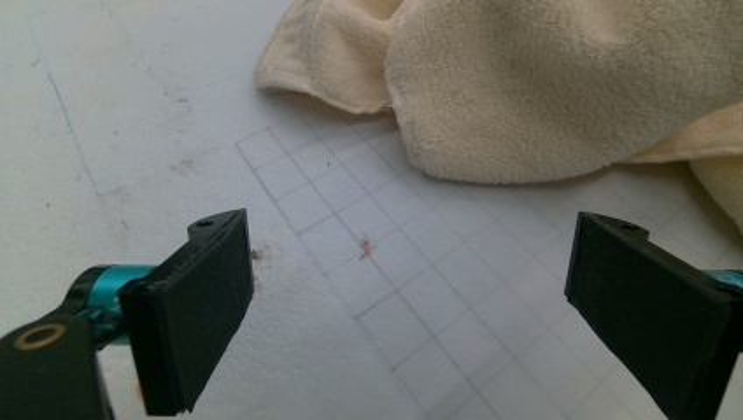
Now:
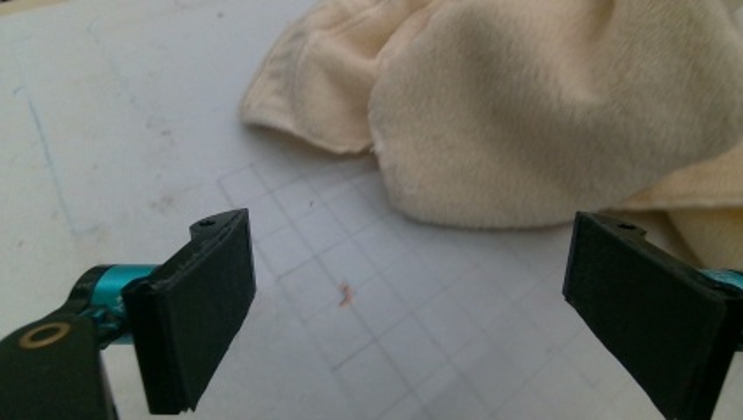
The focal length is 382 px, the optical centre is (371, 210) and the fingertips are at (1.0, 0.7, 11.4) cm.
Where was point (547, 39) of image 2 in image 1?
out of view
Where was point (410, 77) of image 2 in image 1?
[427, 32]
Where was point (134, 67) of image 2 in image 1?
[148, 38]
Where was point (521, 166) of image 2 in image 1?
[541, 118]
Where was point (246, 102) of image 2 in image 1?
[261, 67]
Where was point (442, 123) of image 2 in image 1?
[460, 78]
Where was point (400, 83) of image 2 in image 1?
[417, 38]
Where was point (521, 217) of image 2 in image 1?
[541, 170]
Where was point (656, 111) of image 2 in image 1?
[683, 48]
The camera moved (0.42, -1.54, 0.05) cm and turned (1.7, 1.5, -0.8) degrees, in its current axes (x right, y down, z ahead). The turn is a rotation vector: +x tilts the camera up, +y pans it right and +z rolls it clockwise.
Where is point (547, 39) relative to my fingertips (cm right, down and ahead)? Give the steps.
In image 1: out of view, so can't triangulate
Depth by eye ≈ 15.1 cm
Right of the camera = (x − centre x) × depth / focal length = (547 − 371) × 15.1 / 382 = 7.0 cm
Down from the camera = (y − centre y) × depth / focal length = (39 − 210) × 15.1 / 382 = -6.8 cm
From the fingertips = (right, down, depth) − fingertips = (7.0, -6.8, 15.1) − (1.0, 0.7, 11.4) = (6.0, -7.5, 3.7) cm
Between the fingers? no
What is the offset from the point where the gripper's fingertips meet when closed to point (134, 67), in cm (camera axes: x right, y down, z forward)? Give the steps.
In image 1: (148, 38)
Lens distortion: small
With the camera's turn undone = (148, 38) rotated by (-1.7, -1.5, 0.8) degrees = (140, 46)
Parallax in y = 46 − 67 = -21 px
Pixels from centre = 46 − 210 = -164 px
Depth = (focal length × move down − pixels from centre × move ahead) / parallax = (382 × (-1.54) − (-164) × 0.05) / (-21) = (-588.28 − (-8.2)) / (-21) = -580.08 / (-21) = 27.6 cm
Right of the camera ≈ -17.4 cm
Down from the camera ≈ -10.5 cm
From the fingertips = (right, down, depth) − fingertips = (-17.4, -10.5, 27.6) − (1.0, 0.7, 11.4) = (-18.4, -11.2, 16.2) cm
Between the fingers? no
